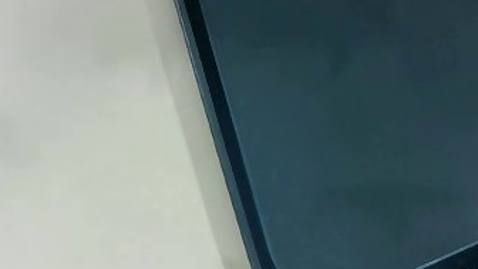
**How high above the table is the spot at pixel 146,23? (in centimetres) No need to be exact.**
0cm

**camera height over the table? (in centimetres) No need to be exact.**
27cm

